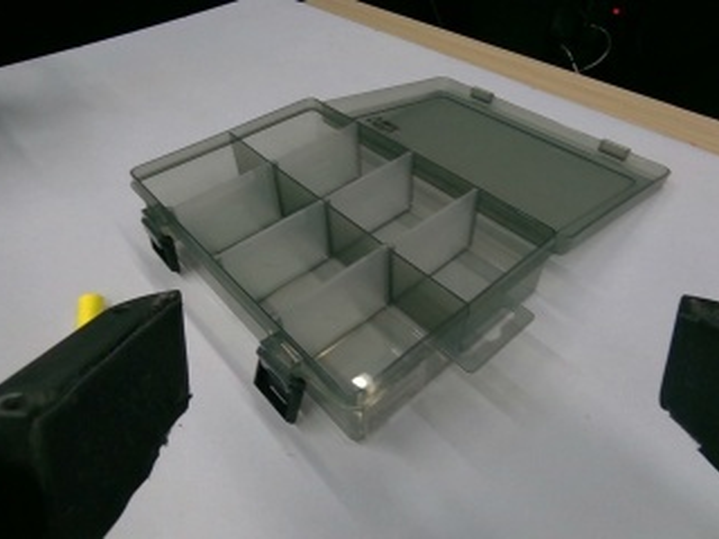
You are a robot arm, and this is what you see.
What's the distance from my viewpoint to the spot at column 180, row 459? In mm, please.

Roughly 203 mm.

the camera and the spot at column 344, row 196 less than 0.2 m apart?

No.

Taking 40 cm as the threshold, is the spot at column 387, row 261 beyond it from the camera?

No.

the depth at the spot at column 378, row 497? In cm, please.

It's roughly 18.6 cm from the lens.

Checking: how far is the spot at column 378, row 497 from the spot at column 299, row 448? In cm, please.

approx 3.8 cm

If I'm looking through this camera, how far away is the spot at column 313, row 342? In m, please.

Its depth is about 0.226 m.

